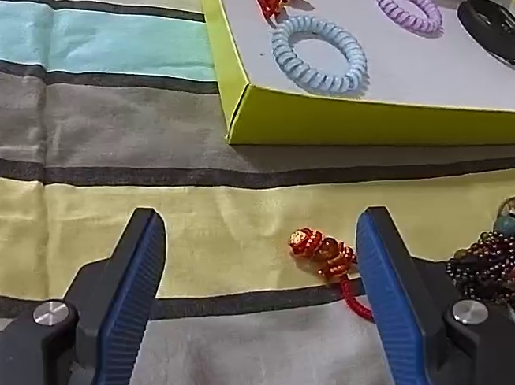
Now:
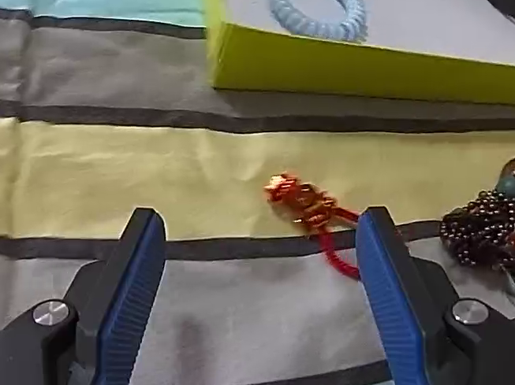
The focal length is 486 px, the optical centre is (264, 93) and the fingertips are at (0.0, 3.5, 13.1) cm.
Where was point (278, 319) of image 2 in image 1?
[306, 366]
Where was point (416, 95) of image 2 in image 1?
[417, 142]
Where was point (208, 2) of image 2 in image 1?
[218, 56]
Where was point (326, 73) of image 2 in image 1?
[336, 127]
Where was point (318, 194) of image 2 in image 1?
[339, 246]
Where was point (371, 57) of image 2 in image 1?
[377, 111]
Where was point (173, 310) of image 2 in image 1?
[210, 364]
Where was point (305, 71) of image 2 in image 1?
[316, 126]
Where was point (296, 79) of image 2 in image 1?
[307, 134]
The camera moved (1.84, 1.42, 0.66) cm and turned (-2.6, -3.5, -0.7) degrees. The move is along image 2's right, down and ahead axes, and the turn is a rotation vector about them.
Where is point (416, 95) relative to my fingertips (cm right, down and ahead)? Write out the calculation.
In image 1: (417, 142)
Lens distortion: small
With the camera's turn undone = (417, 142) rotated by (2.6, 3.5, 0.7) degrees = (449, 123)
Disparity in x = 449 - 416 = 33 px
Pixels from centre = 449 - 264 = 185 px
Depth = (focal length · move right - pixels from centre · move ahead) / disparity = (486 · 1.84 - 185 · 0.66) / 33 = (894.24 - 122.1) / 33 = 772.14 / 33 = 23.4 cm
Right of the camera ≈ 7.6 cm
Down from the camera ≈ 0.1 cm
From the fingertips = (right, down, depth) - fingertips = (7.6, 0.1, 23.4) - (0.0, 3.5, 13.1) = (7.6, -3.4, 10.3) cm
If I closed now, would that point be between the fingertips? no
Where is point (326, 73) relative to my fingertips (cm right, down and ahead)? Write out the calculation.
In image 1: (336, 127)
Lens distortion: small
With the camera's turn undone = (336, 127) rotated by (2.6, 3.5, 0.7) degrees = (366, 106)
Disparity in x = 366 - 326 = 40 px
Pixels from centre = 366 - 264 = 102 px
Depth = (focal length · move right - pixels from centre · move ahead) / disparity = (486 · 1.84 - 102 · 0.66) / 40 = (894.24 - 67.32) / 40 = 826.92 / 40 = 20.7 cm
Right of the camera = (x - centre x) · depth / focal length = (326 - 264) · 20.7 / 486 = 2.6 cm
Down from the camera = (y - centre y) · depth / focal length = (73 - 93) · 20.7 / 486 = -0.9 cm
From the fingertips = (right, down, depth) - fingertips = (2.6, -0.9, 20.7) - (0.0, 3.5, 13.1) = (2.6, -4.4, 7.6) cm
If I closed now, would that point be between the fingertips? no
